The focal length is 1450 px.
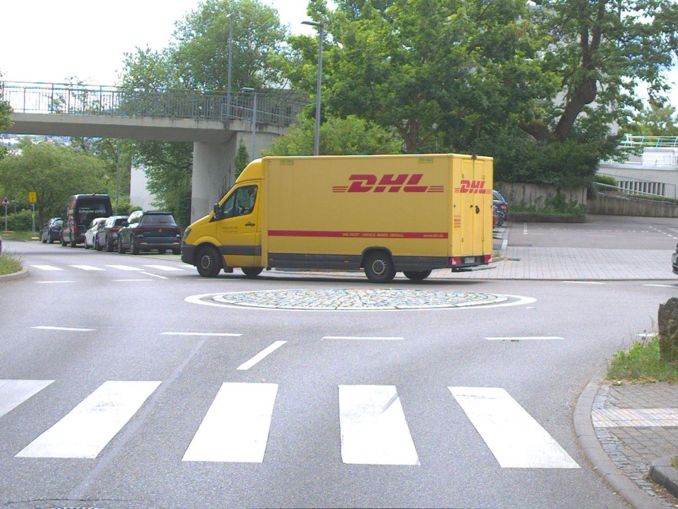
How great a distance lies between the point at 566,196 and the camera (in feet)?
203

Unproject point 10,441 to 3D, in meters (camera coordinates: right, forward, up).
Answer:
(-2.18, 9.67, -1.23)

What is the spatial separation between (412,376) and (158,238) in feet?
132

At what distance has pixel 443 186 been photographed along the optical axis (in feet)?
97.3

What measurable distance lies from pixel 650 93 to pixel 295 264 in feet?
111

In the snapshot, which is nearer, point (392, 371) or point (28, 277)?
point (392, 371)

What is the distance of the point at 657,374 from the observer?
13487mm

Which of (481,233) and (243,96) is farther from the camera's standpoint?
(243,96)

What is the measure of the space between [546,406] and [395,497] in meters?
4.13

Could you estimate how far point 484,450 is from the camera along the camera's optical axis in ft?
32.2

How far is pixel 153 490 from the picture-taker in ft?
26.5

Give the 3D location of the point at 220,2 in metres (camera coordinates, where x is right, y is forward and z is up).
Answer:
(-5.74, 70.10, 12.07)

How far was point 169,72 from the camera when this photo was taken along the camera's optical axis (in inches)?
2727

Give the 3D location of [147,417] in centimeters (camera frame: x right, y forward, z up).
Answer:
(-143, 1085, -121)

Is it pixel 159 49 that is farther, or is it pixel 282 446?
pixel 159 49

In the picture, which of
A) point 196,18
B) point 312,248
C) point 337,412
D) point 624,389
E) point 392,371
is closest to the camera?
point 337,412

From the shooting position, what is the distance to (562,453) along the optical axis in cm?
976

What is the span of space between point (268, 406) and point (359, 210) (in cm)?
1912

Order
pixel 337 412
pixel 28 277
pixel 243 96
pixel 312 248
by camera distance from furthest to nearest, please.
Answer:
pixel 243 96 → pixel 312 248 → pixel 28 277 → pixel 337 412

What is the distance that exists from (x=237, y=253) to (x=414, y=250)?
14.7 feet

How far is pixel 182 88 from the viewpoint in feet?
225

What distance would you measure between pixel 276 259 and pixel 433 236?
3.84m

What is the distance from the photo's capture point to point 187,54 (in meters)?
71.6
